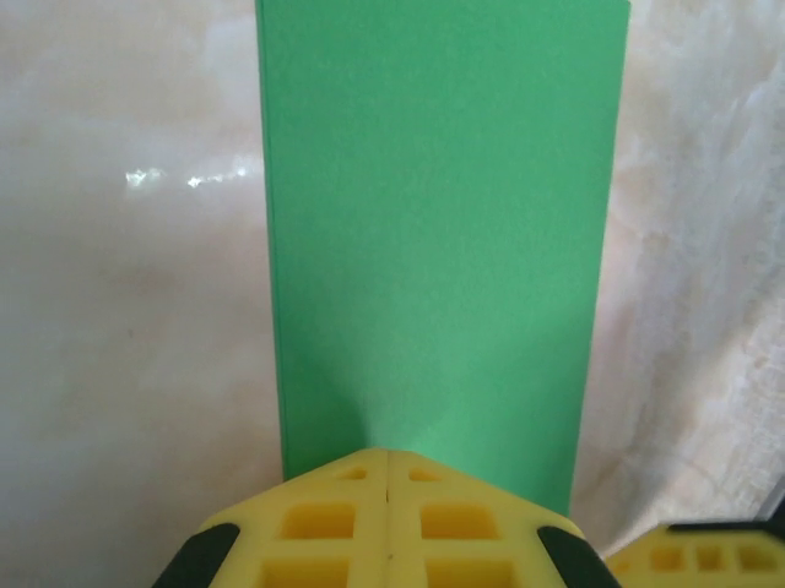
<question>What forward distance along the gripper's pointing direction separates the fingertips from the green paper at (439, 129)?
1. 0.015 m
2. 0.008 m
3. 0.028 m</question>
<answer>3. 0.028 m</answer>
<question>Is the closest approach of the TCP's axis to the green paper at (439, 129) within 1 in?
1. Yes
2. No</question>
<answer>2. No</answer>
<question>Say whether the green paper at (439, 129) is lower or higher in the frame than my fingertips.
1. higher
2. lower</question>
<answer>1. higher</answer>
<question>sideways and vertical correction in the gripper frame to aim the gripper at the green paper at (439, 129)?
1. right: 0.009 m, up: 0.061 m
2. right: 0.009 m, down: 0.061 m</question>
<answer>1. right: 0.009 m, up: 0.061 m</answer>
